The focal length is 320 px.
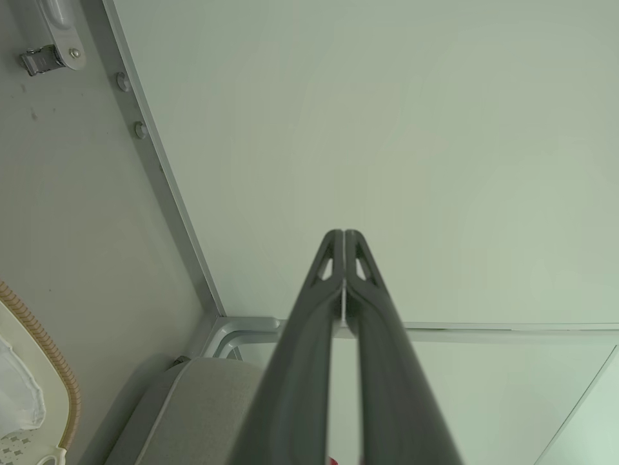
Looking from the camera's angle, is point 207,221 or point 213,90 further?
point 207,221

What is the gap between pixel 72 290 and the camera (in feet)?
1.845

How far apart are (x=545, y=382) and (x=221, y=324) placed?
98.8 centimetres

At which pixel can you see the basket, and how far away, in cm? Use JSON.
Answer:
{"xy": [24, 317], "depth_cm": 34.2}

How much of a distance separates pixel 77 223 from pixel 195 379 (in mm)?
380

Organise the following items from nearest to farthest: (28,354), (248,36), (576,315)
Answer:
(28,354) → (248,36) → (576,315)

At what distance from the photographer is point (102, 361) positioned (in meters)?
0.623

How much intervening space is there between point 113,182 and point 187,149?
157 millimetres

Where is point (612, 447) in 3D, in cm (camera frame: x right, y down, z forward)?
(111.7, 80.2, 103.5)

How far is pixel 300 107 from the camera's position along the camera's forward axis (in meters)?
0.577

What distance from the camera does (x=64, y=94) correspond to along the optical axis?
53.7cm

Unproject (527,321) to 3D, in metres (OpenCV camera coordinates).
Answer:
(0.575, 0.237, 0.787)

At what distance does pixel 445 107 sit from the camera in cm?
52.9

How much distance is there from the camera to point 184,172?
2.283ft

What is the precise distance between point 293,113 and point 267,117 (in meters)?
0.051

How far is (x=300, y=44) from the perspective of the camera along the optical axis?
518 millimetres

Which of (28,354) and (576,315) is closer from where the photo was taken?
(28,354)

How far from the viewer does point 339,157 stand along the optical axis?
621mm
